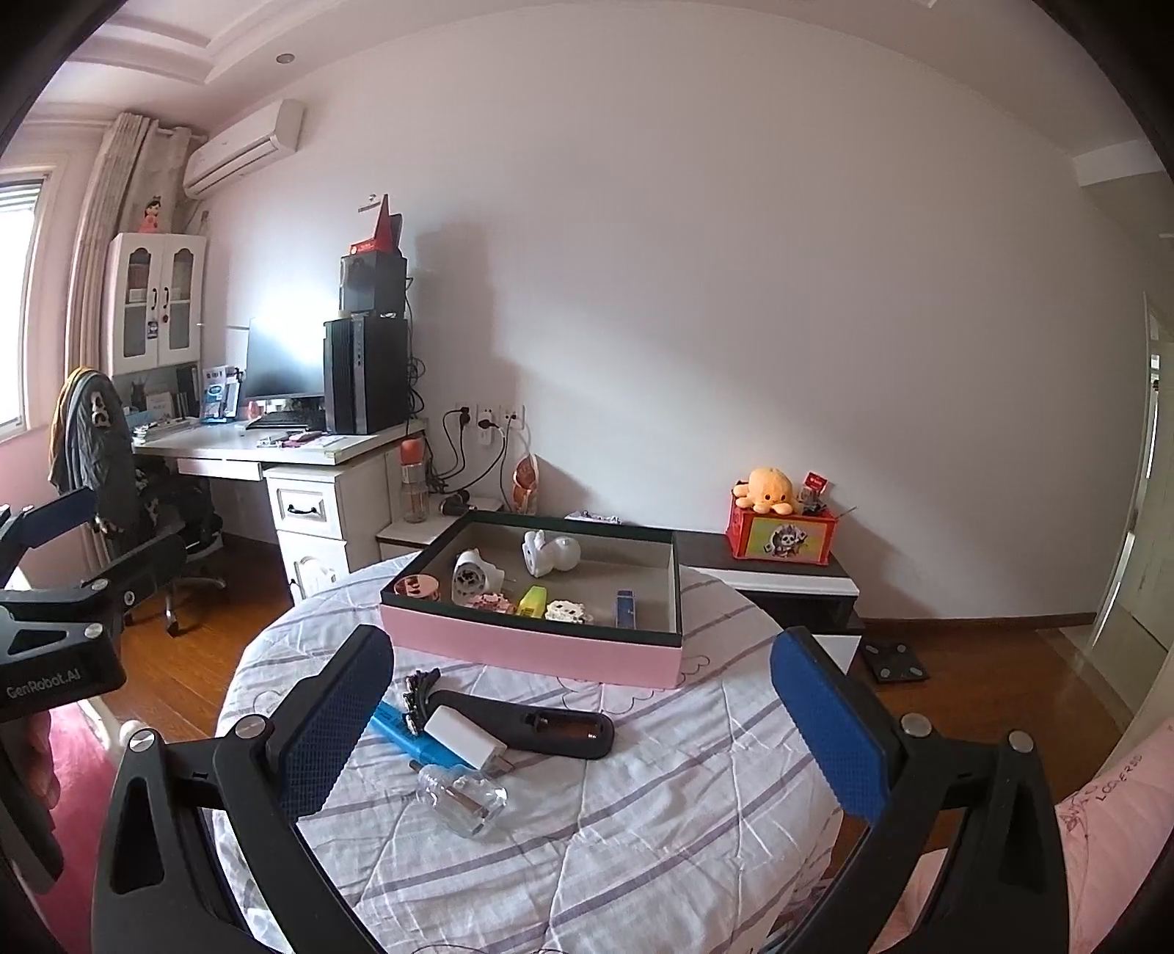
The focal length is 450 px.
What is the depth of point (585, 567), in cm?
58.0
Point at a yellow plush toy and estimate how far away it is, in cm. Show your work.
Position in the image: (768, 492)
Endpoints: (764, 467), (764, 514)
Size in the image = 514 - 467 = 47 px
True size: about 14.0 cm
Distance = focal length * true size / size in the image = 450 * 14.0 / 47 = 134.0 cm
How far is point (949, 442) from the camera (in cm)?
127.7
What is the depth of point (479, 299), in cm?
142.1
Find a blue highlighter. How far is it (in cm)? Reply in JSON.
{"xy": [389, 723], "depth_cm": 29.3}
